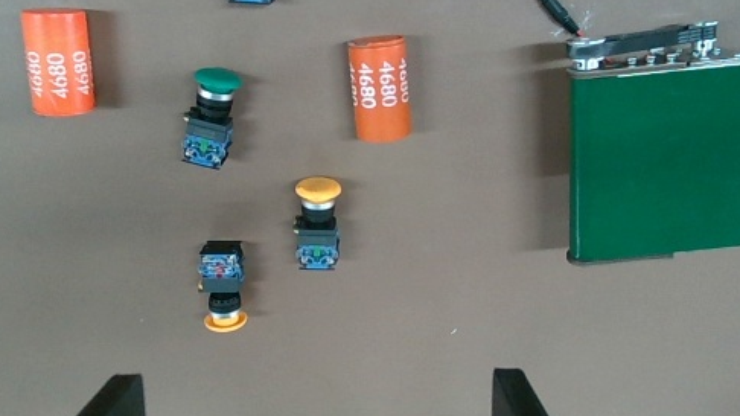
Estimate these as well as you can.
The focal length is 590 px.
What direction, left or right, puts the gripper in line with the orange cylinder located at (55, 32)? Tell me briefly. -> My answer: left.
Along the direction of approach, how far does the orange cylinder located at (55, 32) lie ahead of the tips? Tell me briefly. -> 296 millimeters more.
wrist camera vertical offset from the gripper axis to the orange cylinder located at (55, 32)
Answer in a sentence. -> The orange cylinder located at (55, 32) is 135 millimeters up.
